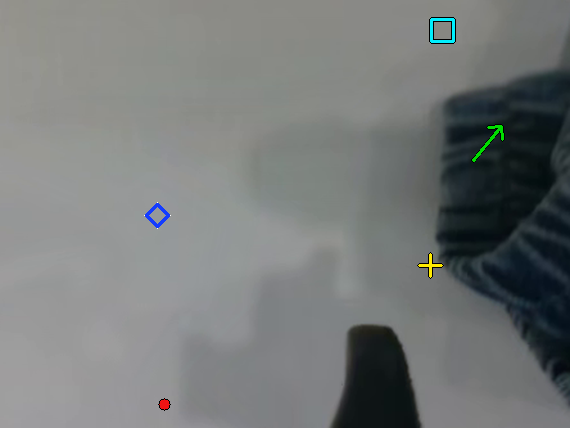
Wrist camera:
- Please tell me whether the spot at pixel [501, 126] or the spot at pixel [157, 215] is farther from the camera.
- the spot at pixel [157, 215]
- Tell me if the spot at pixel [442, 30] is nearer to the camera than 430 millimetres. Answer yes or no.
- yes
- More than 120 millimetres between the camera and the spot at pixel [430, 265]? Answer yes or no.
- yes
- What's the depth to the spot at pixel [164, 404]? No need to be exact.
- 246 millimetres
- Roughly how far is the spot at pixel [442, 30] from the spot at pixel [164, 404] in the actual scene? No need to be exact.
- 145 millimetres
